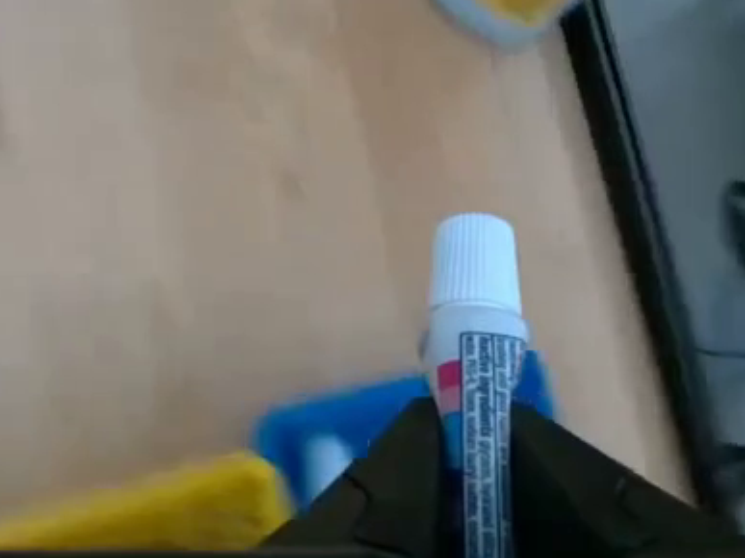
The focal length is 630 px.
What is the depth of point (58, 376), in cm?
20.2
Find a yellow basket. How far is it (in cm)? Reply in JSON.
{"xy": [203, 507], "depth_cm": 18.2}
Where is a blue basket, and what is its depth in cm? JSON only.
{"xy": [349, 414], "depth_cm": 21.9}
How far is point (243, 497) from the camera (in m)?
0.18
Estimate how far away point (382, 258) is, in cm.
27.6
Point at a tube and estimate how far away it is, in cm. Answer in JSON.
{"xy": [472, 349], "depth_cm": 9.5}
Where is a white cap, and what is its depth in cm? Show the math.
Pixel: (472, 243)
Edges: (433, 259), (516, 265)
Size in pixels = √((516 - 433)² + (265 - 259)²) = 83 px
Actual size ≈ 1.4 cm
Depth = focal length × actual size / size in pixels = 630 × 1.4 / 83 = 10.6 cm
